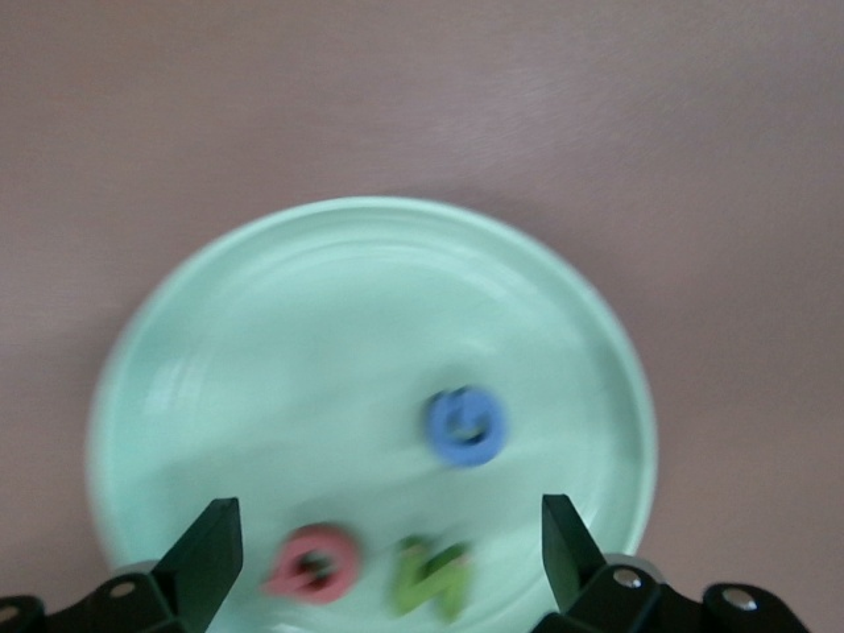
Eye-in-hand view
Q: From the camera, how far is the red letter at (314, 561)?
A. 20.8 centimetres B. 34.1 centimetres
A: A. 20.8 centimetres
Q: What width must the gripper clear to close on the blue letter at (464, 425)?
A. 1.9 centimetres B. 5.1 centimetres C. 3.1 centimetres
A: C. 3.1 centimetres
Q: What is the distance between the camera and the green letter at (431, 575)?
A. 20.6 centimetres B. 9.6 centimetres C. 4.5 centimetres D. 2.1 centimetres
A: A. 20.6 centimetres
